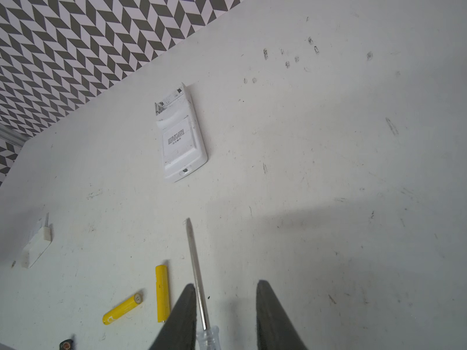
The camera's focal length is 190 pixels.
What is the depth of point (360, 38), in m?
0.184
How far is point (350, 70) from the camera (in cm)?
17.6
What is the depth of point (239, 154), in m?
0.196
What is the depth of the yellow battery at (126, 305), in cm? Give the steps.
Physical size: about 4.4 cm
Endpoints: (103, 322), (141, 296)
Apparent size = sqrt((141 - 103)^2 + (322 - 296)^2) = 46 px
Depth = focal length * physical size / apparent size = 190 * 4.4 / 46 = 18.2 cm
